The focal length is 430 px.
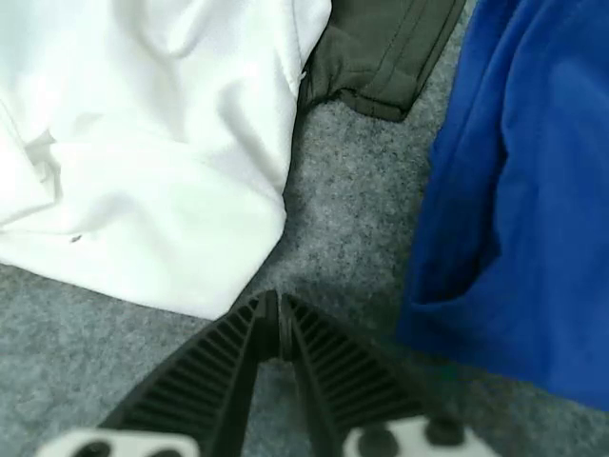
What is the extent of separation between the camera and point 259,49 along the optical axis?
14.9cm

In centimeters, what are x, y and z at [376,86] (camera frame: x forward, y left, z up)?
(16.5, -2.8, 5.5)

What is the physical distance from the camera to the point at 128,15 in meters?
0.133

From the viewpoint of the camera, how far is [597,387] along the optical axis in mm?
152

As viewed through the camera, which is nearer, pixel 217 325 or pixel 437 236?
pixel 217 325

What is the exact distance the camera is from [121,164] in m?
0.129

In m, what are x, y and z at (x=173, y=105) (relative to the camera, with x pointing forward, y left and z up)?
(0.136, 0.041, 0.039)

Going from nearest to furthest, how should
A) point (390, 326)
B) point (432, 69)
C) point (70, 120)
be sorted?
point (70, 120) < point (390, 326) < point (432, 69)

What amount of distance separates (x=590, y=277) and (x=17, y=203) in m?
0.199

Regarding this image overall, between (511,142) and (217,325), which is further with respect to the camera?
(511,142)

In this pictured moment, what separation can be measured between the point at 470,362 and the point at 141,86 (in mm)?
143

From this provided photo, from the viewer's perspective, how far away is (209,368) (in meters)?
0.094

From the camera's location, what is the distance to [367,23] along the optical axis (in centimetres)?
18.6

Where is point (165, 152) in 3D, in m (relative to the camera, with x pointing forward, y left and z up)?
(0.127, 0.041, 0.023)

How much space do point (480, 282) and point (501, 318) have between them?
0.014 meters

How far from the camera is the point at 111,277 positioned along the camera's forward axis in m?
0.138

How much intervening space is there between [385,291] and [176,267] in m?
0.076

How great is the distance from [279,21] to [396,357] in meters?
0.125

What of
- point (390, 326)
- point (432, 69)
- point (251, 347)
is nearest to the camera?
point (251, 347)

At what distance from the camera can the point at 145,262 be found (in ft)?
0.438

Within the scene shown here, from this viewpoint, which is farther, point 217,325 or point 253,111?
point 253,111

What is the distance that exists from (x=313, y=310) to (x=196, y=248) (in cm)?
4.0

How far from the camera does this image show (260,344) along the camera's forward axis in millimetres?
113
